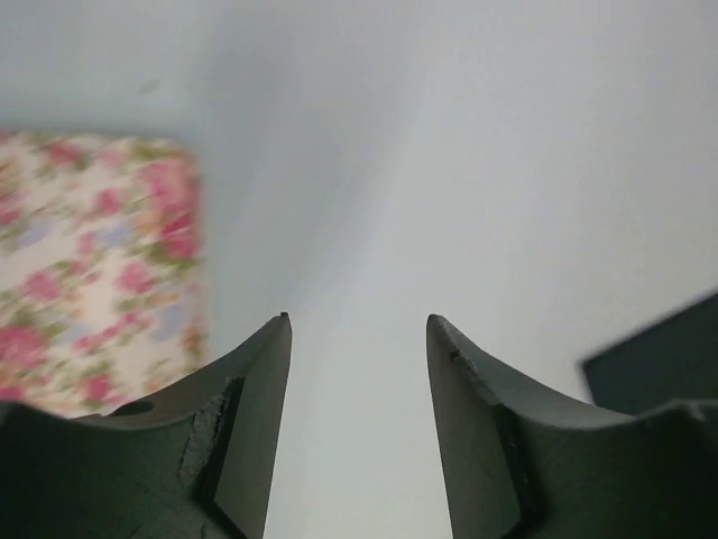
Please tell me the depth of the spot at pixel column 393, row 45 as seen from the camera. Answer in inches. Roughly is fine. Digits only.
11
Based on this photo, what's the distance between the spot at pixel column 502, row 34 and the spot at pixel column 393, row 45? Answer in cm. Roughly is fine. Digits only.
8
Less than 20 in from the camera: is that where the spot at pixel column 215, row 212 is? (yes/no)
yes
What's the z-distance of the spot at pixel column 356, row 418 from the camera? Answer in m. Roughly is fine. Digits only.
0.32
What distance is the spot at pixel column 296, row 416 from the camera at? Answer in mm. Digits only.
316
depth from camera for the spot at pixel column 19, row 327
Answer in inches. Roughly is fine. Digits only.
11
